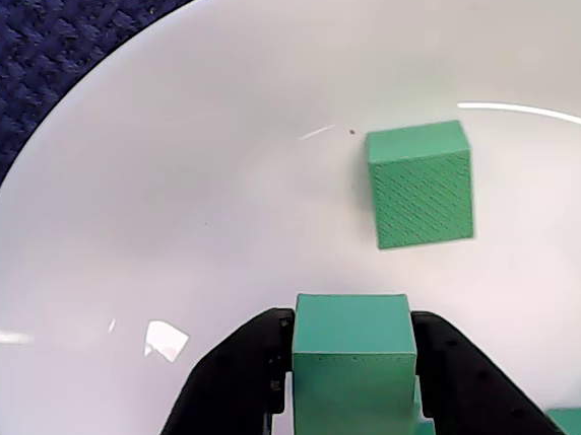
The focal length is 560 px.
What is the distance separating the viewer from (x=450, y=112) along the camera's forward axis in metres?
0.116

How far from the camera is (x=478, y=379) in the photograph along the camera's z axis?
84 mm

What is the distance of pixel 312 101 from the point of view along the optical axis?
116 millimetres

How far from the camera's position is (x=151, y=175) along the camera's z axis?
0.125 m

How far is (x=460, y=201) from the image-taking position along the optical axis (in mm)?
108

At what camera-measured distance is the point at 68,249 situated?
0.130 meters

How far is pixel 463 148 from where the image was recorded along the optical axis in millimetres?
103

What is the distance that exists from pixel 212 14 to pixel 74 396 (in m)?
0.116

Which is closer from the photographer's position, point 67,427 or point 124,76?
point 124,76

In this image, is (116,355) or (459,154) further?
(116,355)

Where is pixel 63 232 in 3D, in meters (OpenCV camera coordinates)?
(-0.057, 0.004, 0.127)

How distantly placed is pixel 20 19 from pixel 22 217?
0.049m

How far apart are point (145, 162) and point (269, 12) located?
4.5cm

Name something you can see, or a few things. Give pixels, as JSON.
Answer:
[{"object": "green cube", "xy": [353, 383]}]

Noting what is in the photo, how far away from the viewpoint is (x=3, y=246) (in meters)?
0.125

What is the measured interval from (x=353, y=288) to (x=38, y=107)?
96mm

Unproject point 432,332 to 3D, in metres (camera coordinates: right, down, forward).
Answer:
(0.026, 0.021, 0.099)
